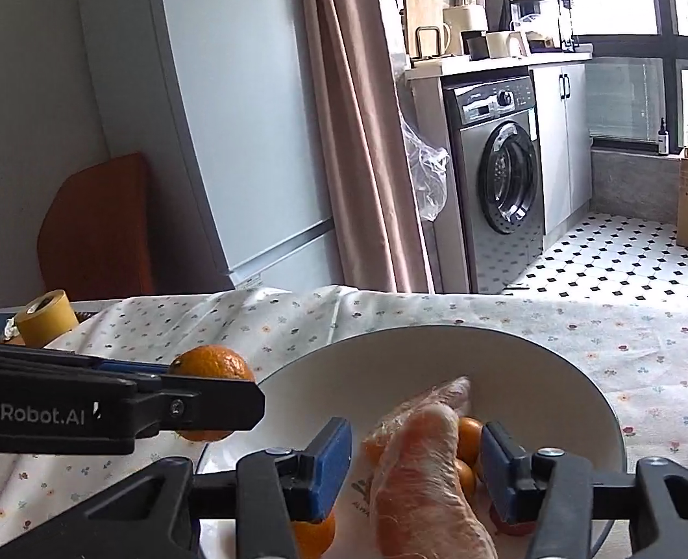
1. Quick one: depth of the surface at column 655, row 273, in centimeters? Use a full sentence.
The depth of the surface at column 655, row 273 is 171.2 centimeters.
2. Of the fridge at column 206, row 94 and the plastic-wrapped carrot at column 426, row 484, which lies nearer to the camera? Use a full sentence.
The fridge at column 206, row 94 and the plastic-wrapped carrot at column 426, row 484 differ in depth, and the closer of them is the plastic-wrapped carrot.
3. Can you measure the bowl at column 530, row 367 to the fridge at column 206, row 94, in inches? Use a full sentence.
The 3D distance between the bowl at column 530, row 367 and the fridge at column 206, row 94 comes to 35.1 inches.
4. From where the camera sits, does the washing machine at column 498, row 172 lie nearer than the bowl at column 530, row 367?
no
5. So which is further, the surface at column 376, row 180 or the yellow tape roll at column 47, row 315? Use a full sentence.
Checking the surface at column 376, row 180 against the yellow tape roll at column 47, row 315, the farther from the camera turns out to be the surface at column 376, row 180.
